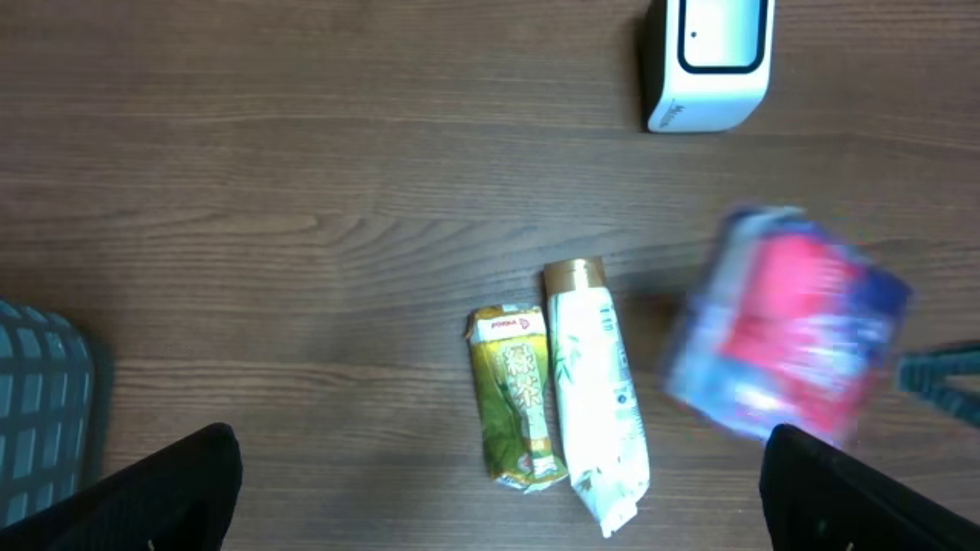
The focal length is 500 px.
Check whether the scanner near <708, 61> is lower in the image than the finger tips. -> no
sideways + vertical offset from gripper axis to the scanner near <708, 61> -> 17.2 centimeters right / 5.3 centimeters up
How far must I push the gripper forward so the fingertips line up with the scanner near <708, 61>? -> 36.1 centimeters
